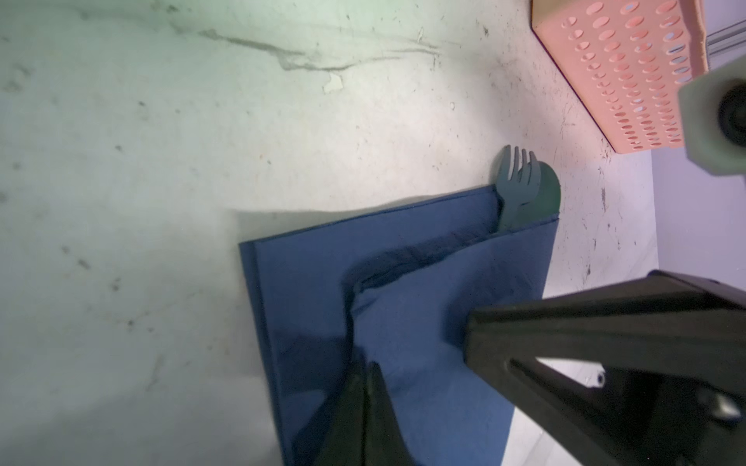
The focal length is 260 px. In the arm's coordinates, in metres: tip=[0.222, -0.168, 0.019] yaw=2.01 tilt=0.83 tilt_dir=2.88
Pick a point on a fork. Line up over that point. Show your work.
Fork: pixel (516, 190)
Going straight down, the gripper lands at: (353, 375)
Offset right in the picture ≈ 0.112 m
Offset up in the picture ≈ 0.082 m
Picture right, in the arm's axes = (cos(yaw), sin(yaw)) = (cos(2.01), sin(2.01)) = (-0.425, 0.905)
Picture up, in the arm's axes = (-sin(yaw), cos(yaw)) = (-0.905, -0.425)
Move = offset right · picture right + offset up · picture up = 0.112 · (-0.425, 0.905) + 0.082 · (-0.905, -0.425) = (-0.122, 0.067) m
Target = tip + move = (0.222, -0.168) + (-0.122, 0.067) = (0.100, -0.101) m
Distance to move = √((-0.122)² + 0.067²) = 0.139 m
Lined up to begin with (within 0.02 m)? 0.139 ≥ 0.02, so no
